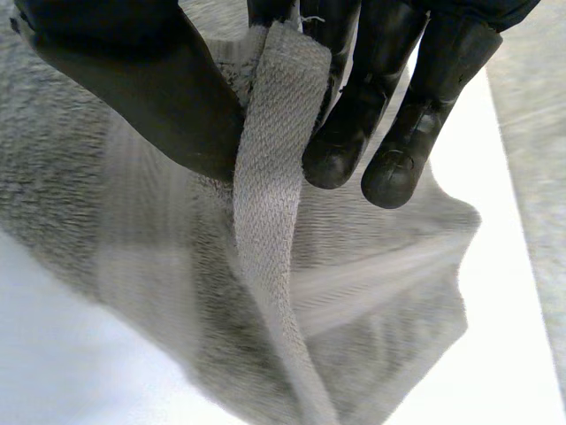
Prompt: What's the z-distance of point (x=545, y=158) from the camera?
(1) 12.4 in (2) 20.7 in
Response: 2

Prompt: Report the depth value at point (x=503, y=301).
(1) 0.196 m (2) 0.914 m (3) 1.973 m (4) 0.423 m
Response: 4

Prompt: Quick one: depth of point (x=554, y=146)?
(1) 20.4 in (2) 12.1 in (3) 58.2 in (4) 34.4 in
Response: 1

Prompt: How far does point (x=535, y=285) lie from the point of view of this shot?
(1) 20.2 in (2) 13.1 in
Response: 1

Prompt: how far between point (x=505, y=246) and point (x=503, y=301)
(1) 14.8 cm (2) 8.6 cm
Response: 2

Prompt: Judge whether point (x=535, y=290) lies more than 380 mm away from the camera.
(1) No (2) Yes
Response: 2

